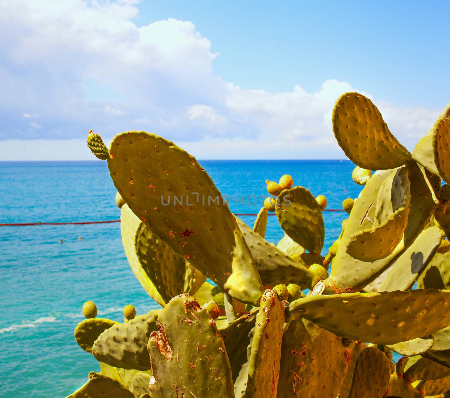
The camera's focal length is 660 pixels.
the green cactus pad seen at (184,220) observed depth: 119.7 cm
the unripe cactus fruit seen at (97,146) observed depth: 112.0 cm
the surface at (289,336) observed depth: 116.4 cm
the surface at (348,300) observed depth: 106.1 cm
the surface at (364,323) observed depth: 107.1 cm
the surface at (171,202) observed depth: 118.8 cm
